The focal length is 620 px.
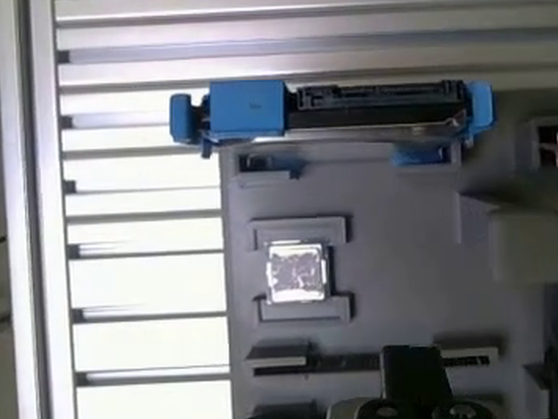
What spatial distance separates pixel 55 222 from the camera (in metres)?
0.399

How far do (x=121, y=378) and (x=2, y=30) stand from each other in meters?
0.223

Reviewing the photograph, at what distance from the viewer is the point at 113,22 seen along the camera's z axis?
38.7 centimetres

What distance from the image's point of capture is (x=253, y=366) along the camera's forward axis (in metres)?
0.358

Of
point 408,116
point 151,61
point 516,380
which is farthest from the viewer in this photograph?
point 151,61

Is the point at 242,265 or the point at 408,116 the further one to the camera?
the point at 242,265

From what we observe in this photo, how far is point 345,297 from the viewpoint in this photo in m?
0.361

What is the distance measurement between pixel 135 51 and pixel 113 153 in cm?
6.3

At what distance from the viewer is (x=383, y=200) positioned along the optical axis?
36.3 cm

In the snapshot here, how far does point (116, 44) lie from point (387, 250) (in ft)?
0.674

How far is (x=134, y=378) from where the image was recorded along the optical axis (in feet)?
1.314

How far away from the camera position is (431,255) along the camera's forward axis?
36.2 cm

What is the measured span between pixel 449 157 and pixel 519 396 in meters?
0.154

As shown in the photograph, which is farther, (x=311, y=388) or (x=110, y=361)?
(x=110, y=361)

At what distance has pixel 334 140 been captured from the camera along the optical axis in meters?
0.230

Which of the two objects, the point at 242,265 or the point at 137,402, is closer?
the point at 242,265

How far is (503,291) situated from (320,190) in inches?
4.91

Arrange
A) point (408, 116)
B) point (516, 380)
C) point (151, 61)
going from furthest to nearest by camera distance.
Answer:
point (151, 61) > point (516, 380) > point (408, 116)

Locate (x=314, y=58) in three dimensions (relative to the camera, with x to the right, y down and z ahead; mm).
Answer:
(22, -91, 371)

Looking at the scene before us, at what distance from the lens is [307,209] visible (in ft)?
1.209

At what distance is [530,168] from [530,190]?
0.031 meters

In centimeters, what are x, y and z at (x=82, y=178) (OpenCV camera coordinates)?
(-11.8, -2.0, 39.5)

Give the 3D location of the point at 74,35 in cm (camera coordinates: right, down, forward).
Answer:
(-12.3, -10.6, 39.0)
